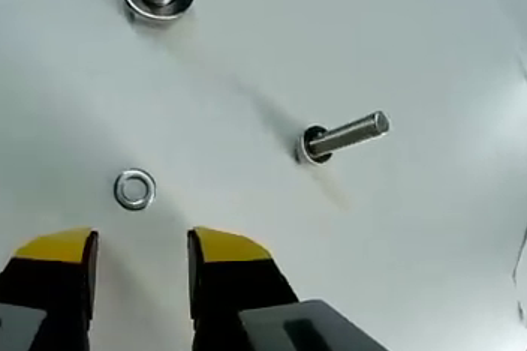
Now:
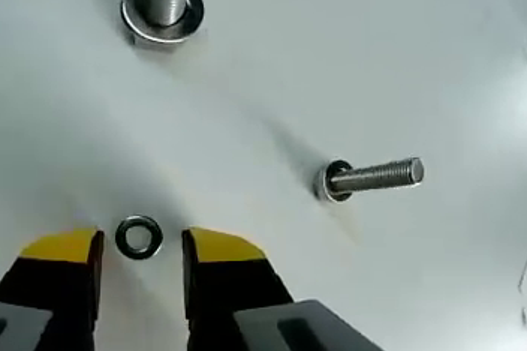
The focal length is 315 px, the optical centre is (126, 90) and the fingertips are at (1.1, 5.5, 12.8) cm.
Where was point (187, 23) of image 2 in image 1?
[180, 3]
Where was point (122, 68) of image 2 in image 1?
[121, 45]
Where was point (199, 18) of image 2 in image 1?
out of view
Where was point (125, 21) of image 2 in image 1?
[125, 1]
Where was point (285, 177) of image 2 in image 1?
[267, 145]
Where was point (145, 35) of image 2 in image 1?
[143, 12]
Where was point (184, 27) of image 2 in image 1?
[177, 7]
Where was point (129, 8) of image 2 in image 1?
out of view
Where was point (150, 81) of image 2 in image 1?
[146, 57]
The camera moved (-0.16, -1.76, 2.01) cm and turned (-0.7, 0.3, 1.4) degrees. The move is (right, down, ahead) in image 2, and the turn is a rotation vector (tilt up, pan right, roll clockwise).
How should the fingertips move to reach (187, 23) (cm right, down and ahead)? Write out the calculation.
Match in image 1: (180, 3)
Lens distortion: too large to triangulate
Estimated depth ≈ 14.0 cm
Right of the camera ≈ 2.8 cm
Down from the camera ≈ -3.1 cm
From the fingertips = (right, down, depth) - fingertips = (2.8, -3.1, 14.0) - (1.1, 5.5, 12.8) = (1.7, -8.6, 1.2) cm
Is that point where the fingertips would close? no
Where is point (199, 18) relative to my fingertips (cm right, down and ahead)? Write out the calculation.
Match in image 1: out of view, so can't triangulate
Estimated depth ≈ 14.0 cm
Right of the camera ≈ 3.4 cm
Down from the camera ≈ -3.3 cm
From the fingertips = (right, down, depth) - fingertips = (3.4, -3.3, 14.0) - (1.1, 5.5, 12.8) = (2.3, -8.8, 1.2) cm
Is that point where the fingertips would close? no
